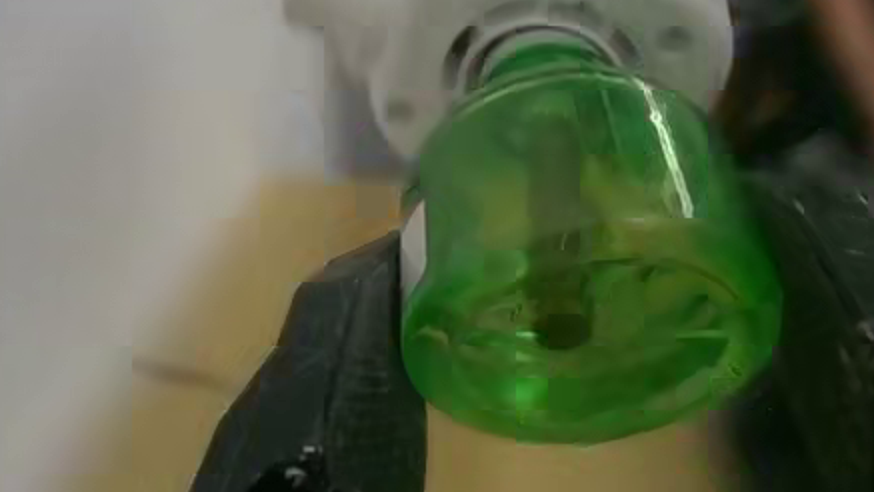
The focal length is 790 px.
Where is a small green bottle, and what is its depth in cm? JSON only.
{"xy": [589, 281], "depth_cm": 8.0}
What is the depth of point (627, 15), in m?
0.114
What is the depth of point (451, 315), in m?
0.080
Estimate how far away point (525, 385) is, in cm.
8.8
